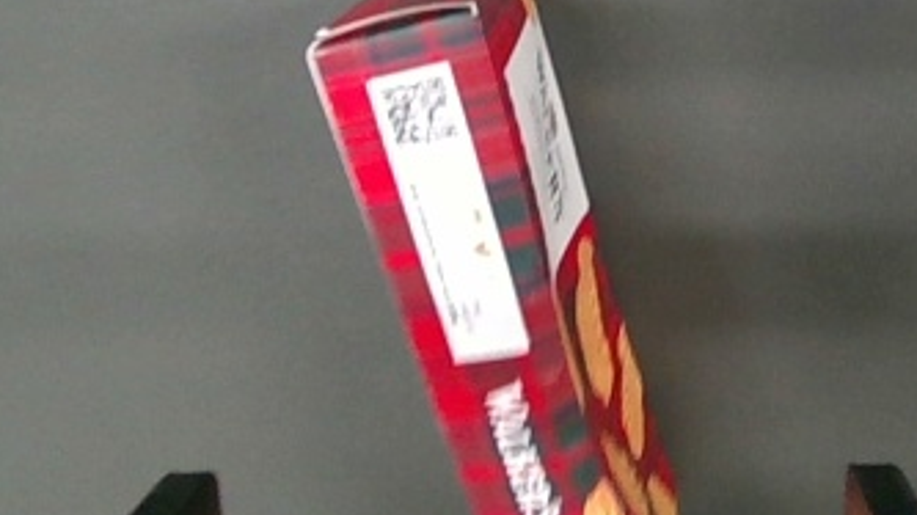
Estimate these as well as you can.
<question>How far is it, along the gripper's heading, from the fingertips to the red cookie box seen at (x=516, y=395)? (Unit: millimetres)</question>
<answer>100</answer>
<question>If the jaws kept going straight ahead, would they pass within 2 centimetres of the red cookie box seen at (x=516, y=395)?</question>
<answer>No.</answer>
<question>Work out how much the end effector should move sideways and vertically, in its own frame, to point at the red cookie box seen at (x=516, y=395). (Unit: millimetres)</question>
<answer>left 10 and down 30</answer>
